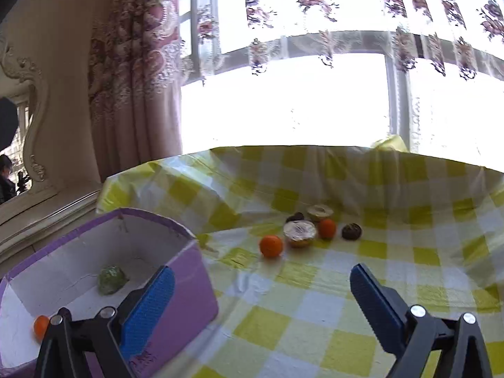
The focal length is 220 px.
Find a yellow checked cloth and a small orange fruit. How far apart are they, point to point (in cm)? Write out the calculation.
Yellow checked cloth: at (291, 355), depth ~ 20.0 cm
Small orange fruit: at (270, 244), depth ~ 36.7 cm
Difference across the image ~ 10.6 cm
Depth difference = 36.7 - 20.0 = 16.7 cm
Distance = sqrt(difference across the image**2 + depth difference**2) = sqrt(10.6**2 + 16.7**2) = 19.8 cm
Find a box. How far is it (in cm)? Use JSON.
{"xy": [137, 241], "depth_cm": 35.7}
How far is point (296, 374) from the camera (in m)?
0.177
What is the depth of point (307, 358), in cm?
19.4
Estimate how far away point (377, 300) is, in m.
0.076
